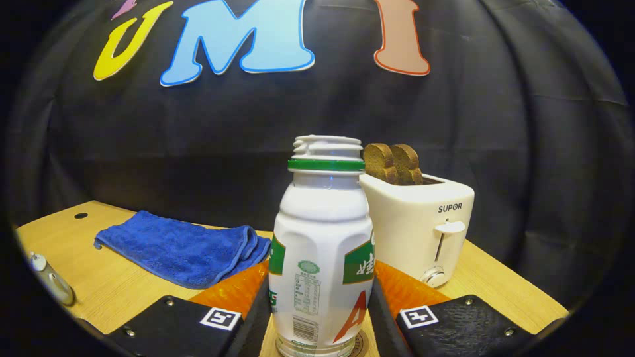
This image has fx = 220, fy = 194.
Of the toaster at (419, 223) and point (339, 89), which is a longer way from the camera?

point (339, 89)

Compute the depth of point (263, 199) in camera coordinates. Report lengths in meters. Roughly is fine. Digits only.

0.41

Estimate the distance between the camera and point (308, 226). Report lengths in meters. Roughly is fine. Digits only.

0.08

